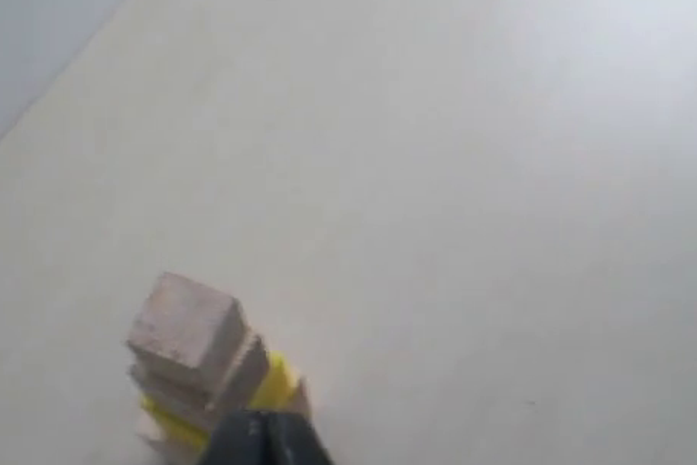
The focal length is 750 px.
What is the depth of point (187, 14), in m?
0.758
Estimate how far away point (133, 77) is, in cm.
72.9
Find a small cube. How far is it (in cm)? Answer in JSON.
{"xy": [190, 331], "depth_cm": 34.0}
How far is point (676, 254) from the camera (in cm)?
56.0
